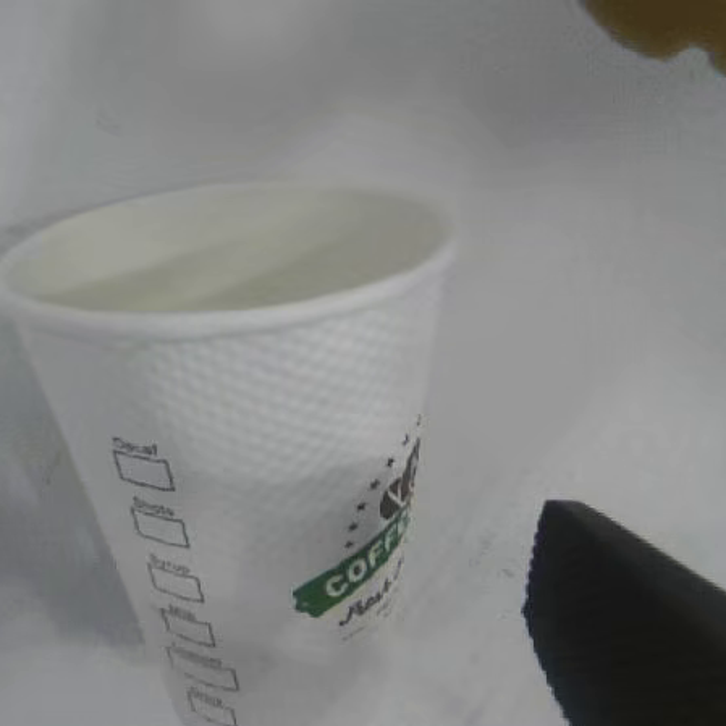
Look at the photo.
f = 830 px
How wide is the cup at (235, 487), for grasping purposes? 7.0 cm.
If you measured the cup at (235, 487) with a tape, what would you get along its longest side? 10.7 cm.
